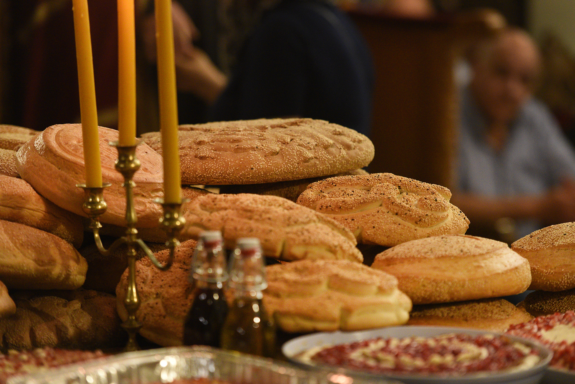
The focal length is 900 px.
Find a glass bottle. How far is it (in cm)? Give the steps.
Location: (247, 303)
Opposite edges: (245, 238), (250, 353)
Span in the image = √((250 − 245)² + (353 − 238)²) = 115 px
True span ≈ 12.3 cm
Distance from the camera = focal length × true span ÷ span in the image = 900 × 12.3 ÷ 115 = 96.3 cm
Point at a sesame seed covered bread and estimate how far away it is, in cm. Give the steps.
Location: (265, 151)
Opposite edges: (150, 146), (372, 147)
Span in the image = √((372 − 150)² + (147 − 146)²) = 222 px
True span ≈ 34.0 cm
Distance from the camera = focal length × true span ÷ span in the image = 900 × 34.0 ÷ 222 = 137.8 cm
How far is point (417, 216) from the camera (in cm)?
122.6
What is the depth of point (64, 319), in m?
1.192
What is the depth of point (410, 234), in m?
1.218
